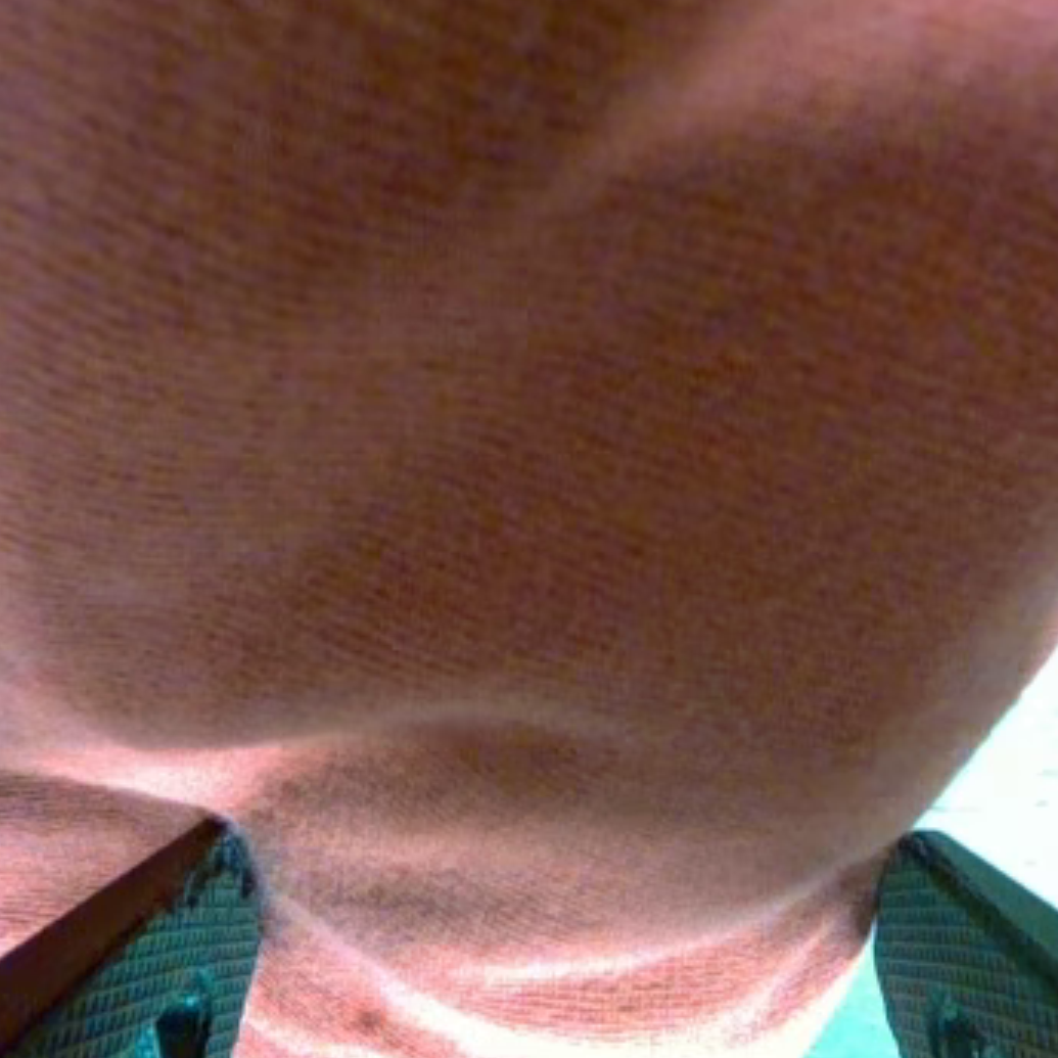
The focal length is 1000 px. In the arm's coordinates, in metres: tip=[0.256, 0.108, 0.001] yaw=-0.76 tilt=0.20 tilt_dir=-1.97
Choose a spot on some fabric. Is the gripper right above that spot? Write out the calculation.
Fabric: at (424, 418)
Going straight down, the gripper lands at: (562, 831)
Gap right in the image ≈ -0.010 m
Gap up in the image ≈ 0.044 m
Image right, in the arm's axes = (cos(yaw), sin(yaw)) = (cos(-0.76), sin(-0.76)) = (0.725, -0.689)
Image up, in the arm's axes = (-sin(yaw), cos(yaw)) = (0.689, 0.725)
Move = gap right * image right + gap up * image up = -0.010 * (0.725, -0.689) + 0.044 * (0.689, 0.725) = (0.023, 0.039) m
New position = tip + move = (0.256, 0.108) + (0.023, 0.039) = (0.279, 0.147) m
Distance to move = sqrt(0.023^2 + 0.039^2) = 0.045 m
Lined up (within 0.02 m)? 0.045 >= 0.02, so no
